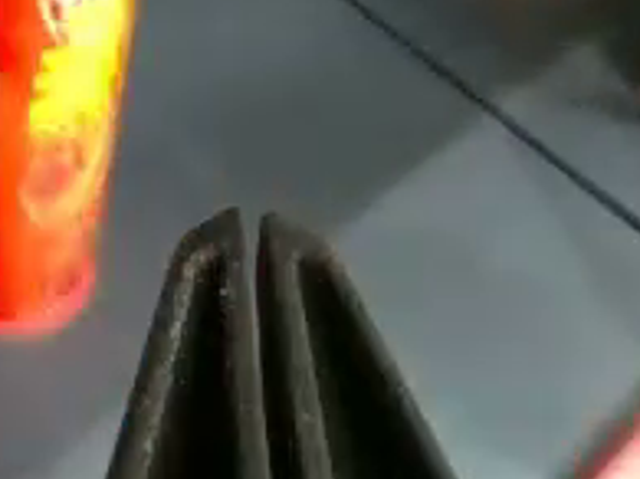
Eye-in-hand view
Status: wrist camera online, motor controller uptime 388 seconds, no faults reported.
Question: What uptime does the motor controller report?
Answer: The motor controller reports an uptime of 388 seconds.

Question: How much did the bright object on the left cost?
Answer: The photo doesn't show its price, so I can't tell.

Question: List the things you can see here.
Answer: I can see two dark gripper fingers, a grey surface, a bright orange-red and yellow object, a thin dark line, and part of something reddish-pink.

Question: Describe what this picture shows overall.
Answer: Two dark gripper fingers point up from the bottom of a blurry view over a smooth grey surface. A bright orange-red and yellow object is cut off at the left, and a bit of something reddish-pink shows in the lower right corner. A thin dark line runs diagonally across the upper right.

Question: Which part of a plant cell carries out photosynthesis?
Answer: The chloroplast

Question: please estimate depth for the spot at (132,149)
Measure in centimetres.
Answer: roughly 41.7 cm

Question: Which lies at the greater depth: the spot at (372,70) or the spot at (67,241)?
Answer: the spot at (372,70)

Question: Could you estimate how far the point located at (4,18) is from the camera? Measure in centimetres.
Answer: roughly 23.8 cm

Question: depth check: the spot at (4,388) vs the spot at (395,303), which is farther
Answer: the spot at (395,303)

